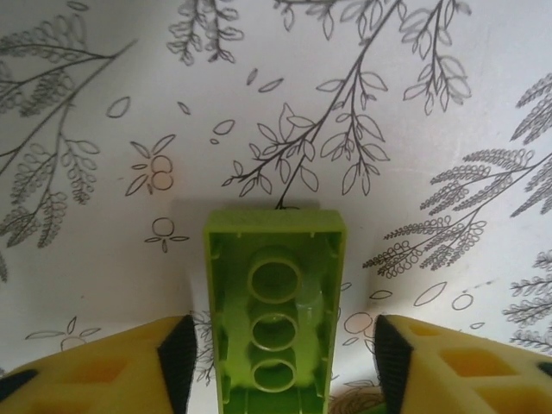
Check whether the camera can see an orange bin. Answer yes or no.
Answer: no
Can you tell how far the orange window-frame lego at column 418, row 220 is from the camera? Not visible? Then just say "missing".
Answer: missing
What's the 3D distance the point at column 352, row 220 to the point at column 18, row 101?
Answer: approx. 8.3 cm
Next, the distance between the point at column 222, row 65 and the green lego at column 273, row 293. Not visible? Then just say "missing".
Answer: approx. 5.4 cm
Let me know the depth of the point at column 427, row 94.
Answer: approx. 7.6 cm
